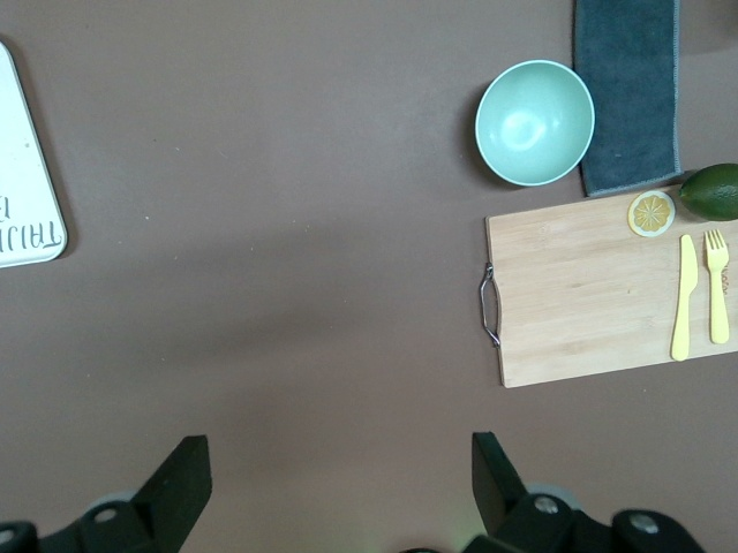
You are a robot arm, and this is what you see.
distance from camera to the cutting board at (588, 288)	57.9 cm
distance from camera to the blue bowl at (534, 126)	53.4 cm
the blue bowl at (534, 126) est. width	13.1 cm
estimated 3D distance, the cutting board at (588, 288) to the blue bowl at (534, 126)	22.0 cm
